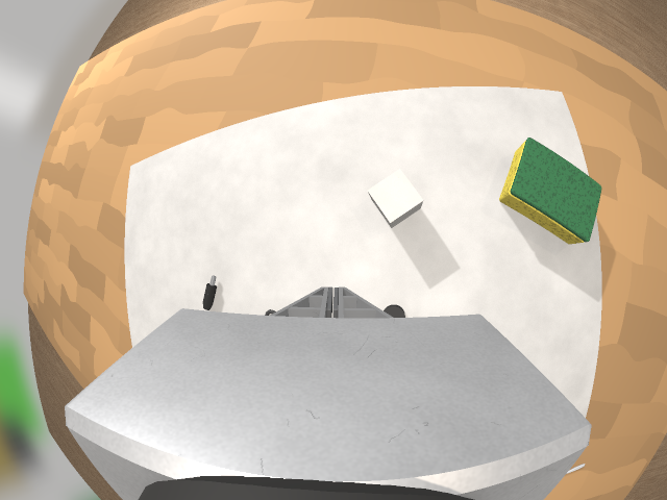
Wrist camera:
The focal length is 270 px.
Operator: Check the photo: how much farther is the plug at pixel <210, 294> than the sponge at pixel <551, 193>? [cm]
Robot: Approx. 9.8 cm
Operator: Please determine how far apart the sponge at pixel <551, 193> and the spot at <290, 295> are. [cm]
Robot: Approx. 25.9 cm
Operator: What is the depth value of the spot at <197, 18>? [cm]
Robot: Approx. 34.4 cm
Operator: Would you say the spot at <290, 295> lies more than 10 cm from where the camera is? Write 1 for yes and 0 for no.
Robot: 1
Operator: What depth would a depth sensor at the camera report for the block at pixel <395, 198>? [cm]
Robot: Approx. 21.2 cm
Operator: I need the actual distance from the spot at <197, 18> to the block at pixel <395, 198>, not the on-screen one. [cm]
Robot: Approx. 52.1 cm
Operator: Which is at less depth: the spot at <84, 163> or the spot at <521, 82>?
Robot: The spot at <521, 82>
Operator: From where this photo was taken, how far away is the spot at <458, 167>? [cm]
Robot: Approx. 23.1 cm
